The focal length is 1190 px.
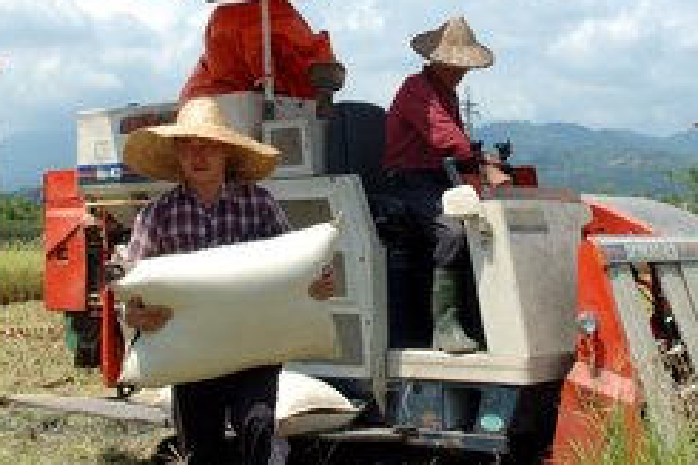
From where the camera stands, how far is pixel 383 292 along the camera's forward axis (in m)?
5.31

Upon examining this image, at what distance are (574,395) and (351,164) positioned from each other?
1819 millimetres

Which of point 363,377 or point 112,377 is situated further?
point 112,377

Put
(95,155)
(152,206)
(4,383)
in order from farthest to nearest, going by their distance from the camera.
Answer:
(4,383)
(95,155)
(152,206)

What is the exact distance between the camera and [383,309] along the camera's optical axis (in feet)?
17.4

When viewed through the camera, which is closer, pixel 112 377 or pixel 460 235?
pixel 460 235

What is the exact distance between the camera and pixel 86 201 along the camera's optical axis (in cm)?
618

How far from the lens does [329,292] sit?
445 cm

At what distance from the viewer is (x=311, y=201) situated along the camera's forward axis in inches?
216

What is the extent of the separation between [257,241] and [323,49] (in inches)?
84.6

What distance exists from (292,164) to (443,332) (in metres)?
1.06

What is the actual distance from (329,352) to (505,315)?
750 millimetres

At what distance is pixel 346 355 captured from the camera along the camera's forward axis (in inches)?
209

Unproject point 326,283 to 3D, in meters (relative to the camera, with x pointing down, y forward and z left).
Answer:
(0.19, 4.44, 0.08)

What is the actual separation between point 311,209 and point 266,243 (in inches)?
45.2

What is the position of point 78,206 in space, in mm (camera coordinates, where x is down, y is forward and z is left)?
(-148, 6692, 1490)

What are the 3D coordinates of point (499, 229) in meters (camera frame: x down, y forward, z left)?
(-0.01, 4.88, -0.62)

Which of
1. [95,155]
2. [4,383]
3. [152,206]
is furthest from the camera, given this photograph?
[4,383]

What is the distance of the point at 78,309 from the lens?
6688 mm

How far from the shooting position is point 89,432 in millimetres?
7885

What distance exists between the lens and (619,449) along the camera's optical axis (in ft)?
12.4

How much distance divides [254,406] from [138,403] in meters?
1.54

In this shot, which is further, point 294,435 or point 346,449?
point 346,449
